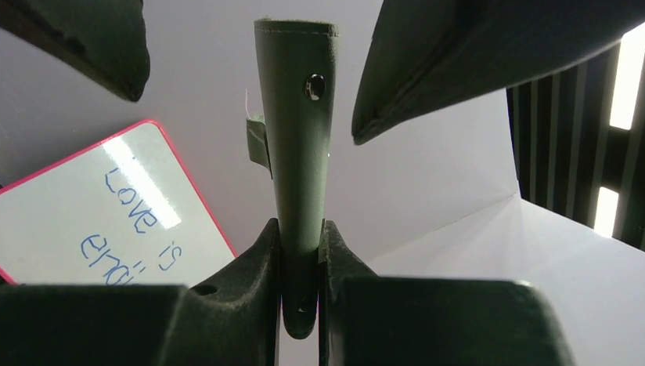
[request] Quick one: depth of the spot at pixel (307, 83) in cm?
[reply] 8.7 cm.
[request] the depth at the spot at pixel (184, 67) in cm?
[reply] 57.6 cm.
[request] Nearer to camera: the spot at pixel (508, 217), or the spot at pixel (527, 34)?
[reply] The spot at pixel (527, 34).
